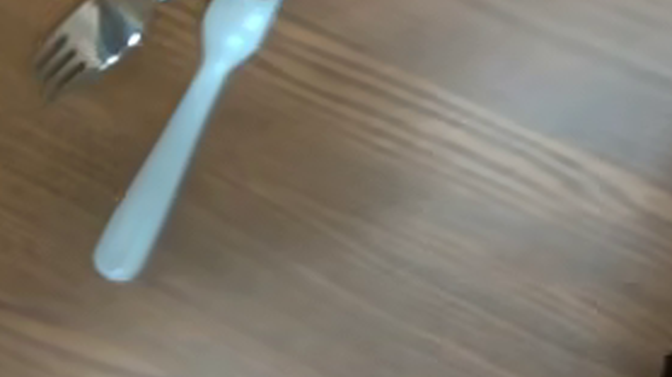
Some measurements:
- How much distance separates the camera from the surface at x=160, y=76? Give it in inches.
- 12.9 in
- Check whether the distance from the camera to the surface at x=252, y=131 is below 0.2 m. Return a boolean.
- false
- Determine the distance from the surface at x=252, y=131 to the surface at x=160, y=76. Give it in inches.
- 1.8 in
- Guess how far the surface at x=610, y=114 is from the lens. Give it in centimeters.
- 33.1 cm
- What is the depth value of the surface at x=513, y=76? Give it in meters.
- 0.328 m
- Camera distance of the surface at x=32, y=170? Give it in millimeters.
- 336 mm
